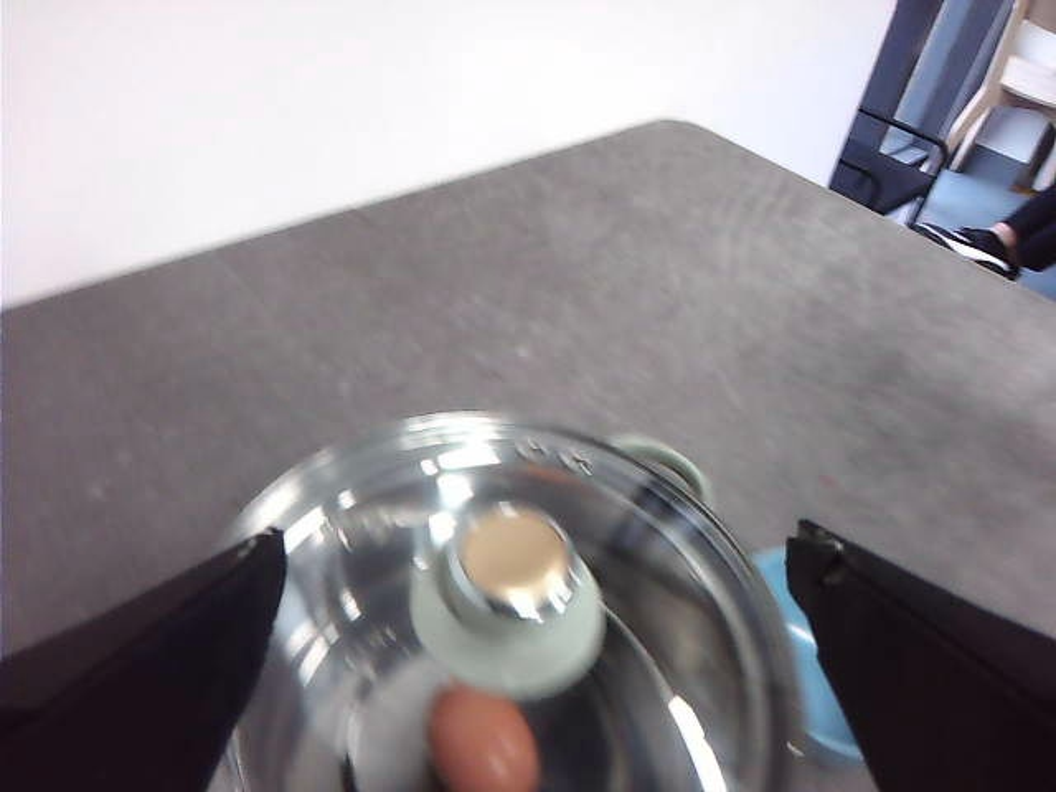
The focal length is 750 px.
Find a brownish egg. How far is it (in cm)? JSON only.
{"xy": [484, 744], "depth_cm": 32.0}
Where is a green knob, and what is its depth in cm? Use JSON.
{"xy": [505, 593], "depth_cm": 25.2}
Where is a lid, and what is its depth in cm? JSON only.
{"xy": [660, 659], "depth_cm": 37.8}
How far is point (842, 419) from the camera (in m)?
0.632
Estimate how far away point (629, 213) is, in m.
0.855
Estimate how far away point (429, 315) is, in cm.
67.2
